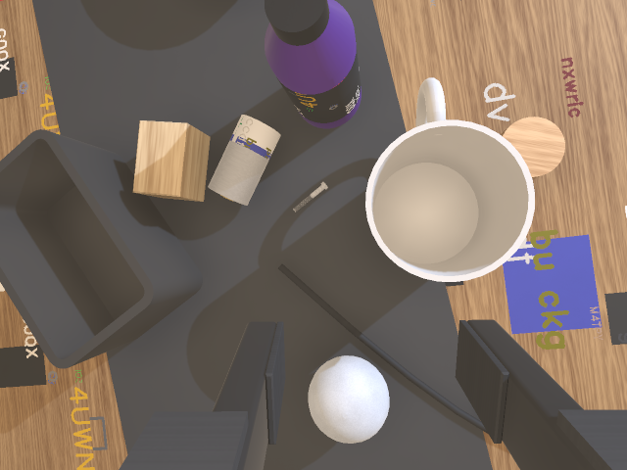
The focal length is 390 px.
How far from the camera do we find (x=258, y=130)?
28.1 cm

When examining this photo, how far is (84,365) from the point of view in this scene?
0.340 meters

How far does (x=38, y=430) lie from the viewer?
13.64 inches

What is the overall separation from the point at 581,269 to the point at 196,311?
0.964 ft

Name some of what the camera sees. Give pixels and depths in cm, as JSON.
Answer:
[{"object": "mug", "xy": [449, 196], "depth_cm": 28.6}, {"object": "bin", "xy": [77, 253], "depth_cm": 33.8}, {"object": "bolt", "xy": [311, 196], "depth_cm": 30.2}, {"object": "bottle", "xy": [314, 59], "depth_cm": 20.6}, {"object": "cylinder", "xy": [537, 144], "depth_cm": 26.0}, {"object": "block", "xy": [170, 161], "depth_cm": 28.3}]

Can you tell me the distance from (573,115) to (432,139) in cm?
13.4

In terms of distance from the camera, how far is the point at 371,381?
0.838 feet

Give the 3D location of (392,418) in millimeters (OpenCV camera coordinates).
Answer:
(60, 140, 295)

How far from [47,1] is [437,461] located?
50.7 cm

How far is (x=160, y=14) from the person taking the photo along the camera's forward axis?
13.00 inches

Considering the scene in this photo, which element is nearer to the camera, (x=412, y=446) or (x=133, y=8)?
(x=412, y=446)

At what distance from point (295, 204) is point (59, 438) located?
296 millimetres

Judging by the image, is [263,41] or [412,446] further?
[263,41]

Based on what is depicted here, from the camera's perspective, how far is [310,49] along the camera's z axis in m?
0.201

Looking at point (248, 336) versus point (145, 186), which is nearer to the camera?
point (248, 336)

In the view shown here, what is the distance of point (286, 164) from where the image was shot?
0.311 meters

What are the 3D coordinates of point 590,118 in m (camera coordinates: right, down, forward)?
(0.196, -0.082, 0.275)

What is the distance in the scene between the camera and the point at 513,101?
11.16 inches
